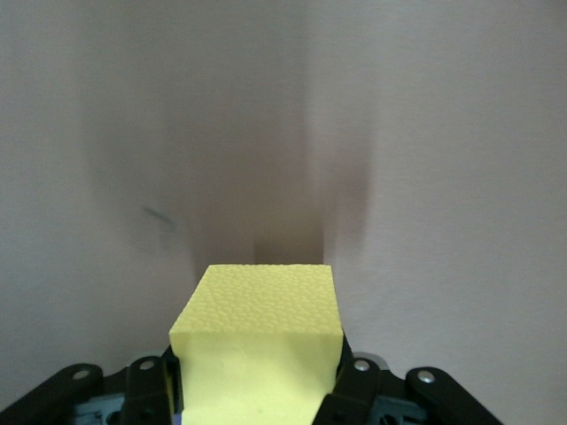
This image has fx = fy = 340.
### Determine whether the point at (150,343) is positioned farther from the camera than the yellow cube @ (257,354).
yes

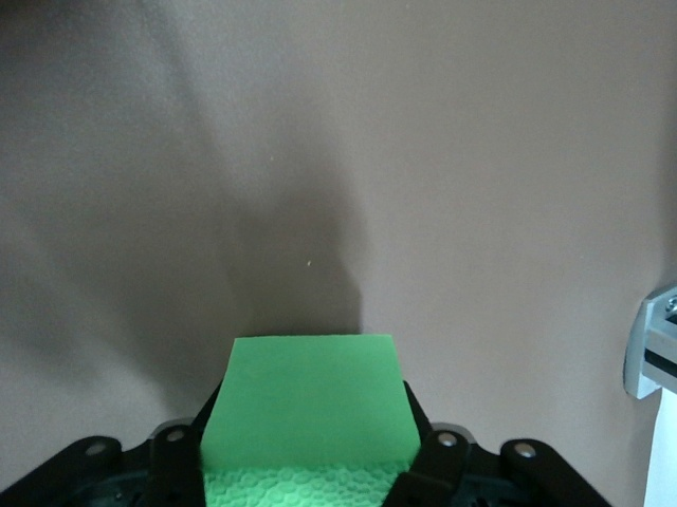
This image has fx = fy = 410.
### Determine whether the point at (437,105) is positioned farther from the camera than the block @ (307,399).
yes

